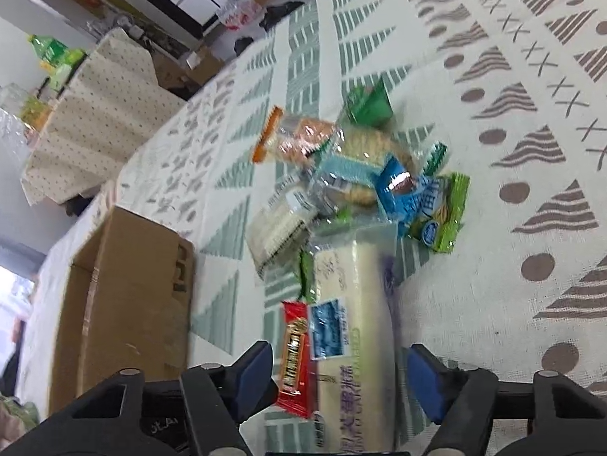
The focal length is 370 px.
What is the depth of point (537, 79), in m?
0.196
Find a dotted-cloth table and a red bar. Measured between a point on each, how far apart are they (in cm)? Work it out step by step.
Dotted-cloth table: pixel (93, 131), depth ≈ 78.4 cm
Red bar: pixel (295, 356), depth ≈ 20.7 cm
Offset in the image plane ≈ 73.0 cm
Depth offset = 78.4 − 20.7 = 57.7 cm
Straight-line distance = √(offset in the image plane² + depth offset²) = √(73.0² + 57.7²) = 93.0 cm
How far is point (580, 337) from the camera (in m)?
0.134
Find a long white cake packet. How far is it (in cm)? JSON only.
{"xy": [358, 311], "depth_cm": 15.4}
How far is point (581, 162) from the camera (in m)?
0.161
